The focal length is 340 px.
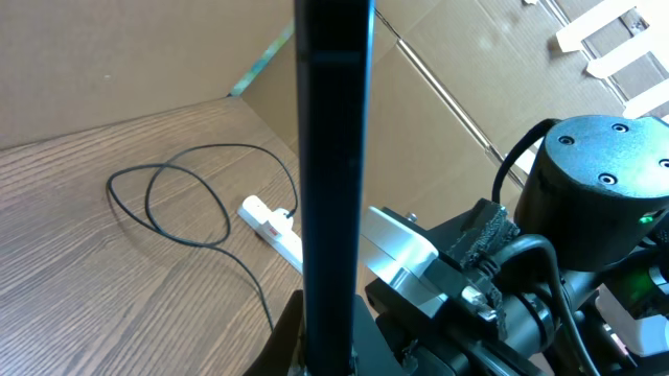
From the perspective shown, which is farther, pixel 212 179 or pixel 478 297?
pixel 212 179

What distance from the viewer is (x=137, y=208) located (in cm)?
52.0

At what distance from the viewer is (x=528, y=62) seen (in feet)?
2.791

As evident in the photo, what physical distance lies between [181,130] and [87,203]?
0.949ft

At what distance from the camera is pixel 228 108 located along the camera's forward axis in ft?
3.036

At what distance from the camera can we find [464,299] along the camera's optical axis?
0.125 meters

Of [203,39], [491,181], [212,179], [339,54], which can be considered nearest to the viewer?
[339,54]

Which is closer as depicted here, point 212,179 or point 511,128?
point 212,179

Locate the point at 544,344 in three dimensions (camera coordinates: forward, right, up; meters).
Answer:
(0.181, 0.112, -0.084)

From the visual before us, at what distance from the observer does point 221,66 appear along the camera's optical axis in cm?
77.0

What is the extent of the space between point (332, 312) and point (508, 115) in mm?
982

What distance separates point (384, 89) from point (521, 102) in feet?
1.181

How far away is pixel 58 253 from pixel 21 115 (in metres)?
0.177

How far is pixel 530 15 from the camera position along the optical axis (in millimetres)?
817

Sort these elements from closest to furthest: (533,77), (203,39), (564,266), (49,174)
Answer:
(564,266) → (49,174) → (203,39) → (533,77)

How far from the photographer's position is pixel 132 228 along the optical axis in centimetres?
49.5

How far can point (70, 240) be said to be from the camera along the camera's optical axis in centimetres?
42.2

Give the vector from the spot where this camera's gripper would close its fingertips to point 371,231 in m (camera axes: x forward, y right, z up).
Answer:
(0.053, 0.017, 0.015)

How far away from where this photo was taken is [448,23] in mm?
859

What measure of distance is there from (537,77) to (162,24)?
85.1cm

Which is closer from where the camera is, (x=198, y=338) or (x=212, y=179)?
(x=198, y=338)

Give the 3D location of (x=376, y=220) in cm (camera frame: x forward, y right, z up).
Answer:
(15.0, 1.8, -1.4)

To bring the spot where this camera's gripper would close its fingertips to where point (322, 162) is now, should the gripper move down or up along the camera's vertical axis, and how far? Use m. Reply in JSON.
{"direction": "up", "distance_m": 0.038}

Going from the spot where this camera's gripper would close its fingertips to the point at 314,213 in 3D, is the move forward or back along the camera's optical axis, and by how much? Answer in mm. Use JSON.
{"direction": "back", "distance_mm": 41}

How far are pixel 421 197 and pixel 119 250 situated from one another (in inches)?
31.34

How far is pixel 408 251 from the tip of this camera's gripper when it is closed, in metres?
0.048

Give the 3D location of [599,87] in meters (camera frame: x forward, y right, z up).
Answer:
(0.836, 0.657, 0.253)
